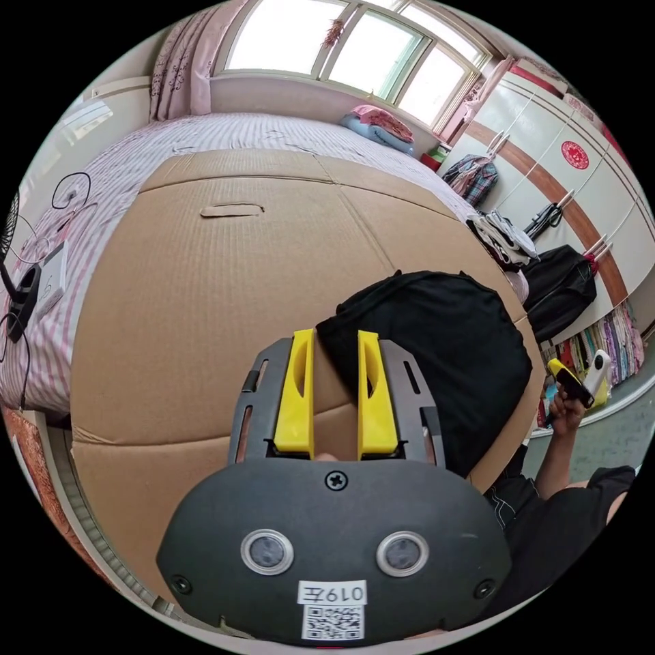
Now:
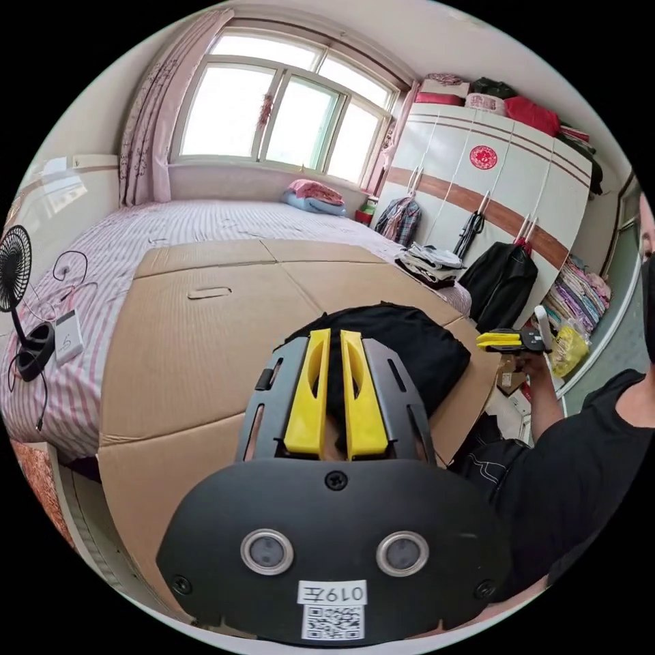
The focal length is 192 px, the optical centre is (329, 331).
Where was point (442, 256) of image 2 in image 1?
[520, 237]
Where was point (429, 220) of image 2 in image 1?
[504, 189]
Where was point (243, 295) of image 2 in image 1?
[281, 219]
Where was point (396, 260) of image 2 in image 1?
[468, 221]
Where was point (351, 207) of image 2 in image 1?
[419, 148]
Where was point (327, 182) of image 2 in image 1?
[397, 115]
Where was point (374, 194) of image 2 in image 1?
[448, 142]
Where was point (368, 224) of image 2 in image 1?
[435, 171]
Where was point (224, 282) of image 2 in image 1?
[255, 198]
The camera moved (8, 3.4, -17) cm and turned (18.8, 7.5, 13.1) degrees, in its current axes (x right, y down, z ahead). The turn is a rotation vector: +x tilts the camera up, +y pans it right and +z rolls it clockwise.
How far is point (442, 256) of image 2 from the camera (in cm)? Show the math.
In image 1: (520, 237)
Lens distortion: too large to triangulate
Depth ≈ 124.0 cm
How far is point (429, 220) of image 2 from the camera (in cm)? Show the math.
In image 1: (504, 189)
Lens distortion: too large to triangulate
Depth ≈ 238.3 cm
